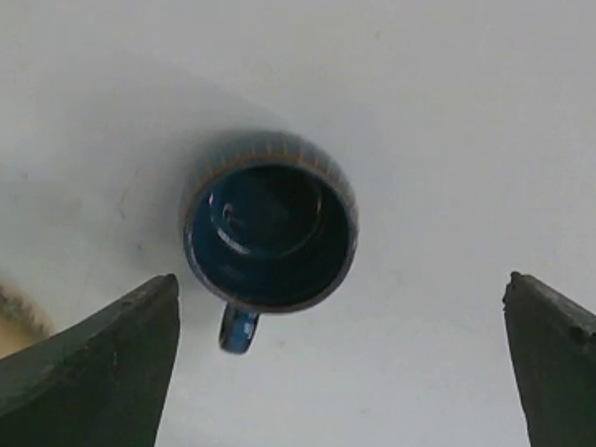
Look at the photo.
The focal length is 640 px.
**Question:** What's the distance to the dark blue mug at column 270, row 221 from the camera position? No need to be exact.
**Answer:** Roughly 34 cm.

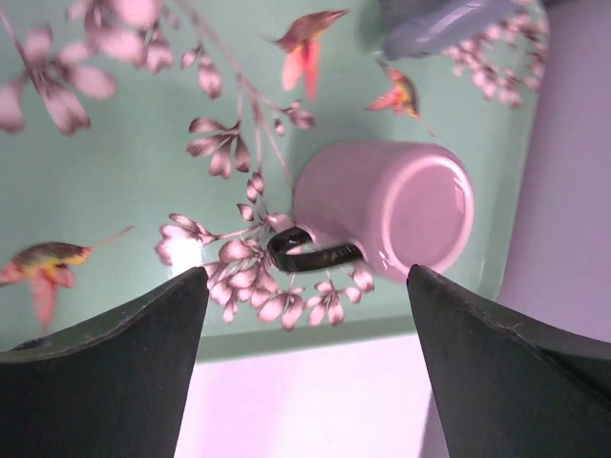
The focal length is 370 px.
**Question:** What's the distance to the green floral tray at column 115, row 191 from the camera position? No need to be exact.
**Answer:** Roughly 21 cm.

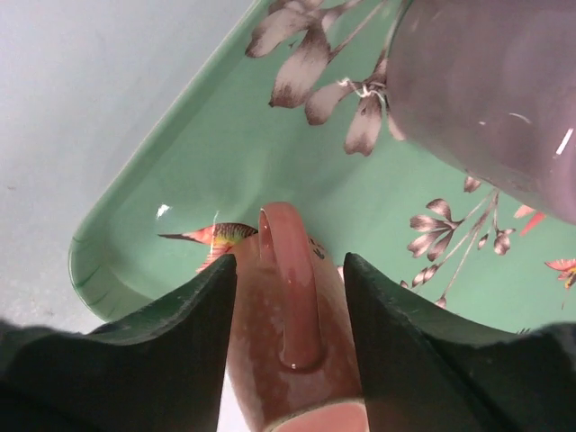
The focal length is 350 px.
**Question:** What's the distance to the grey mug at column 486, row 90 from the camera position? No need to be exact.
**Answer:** Roughly 11 cm.

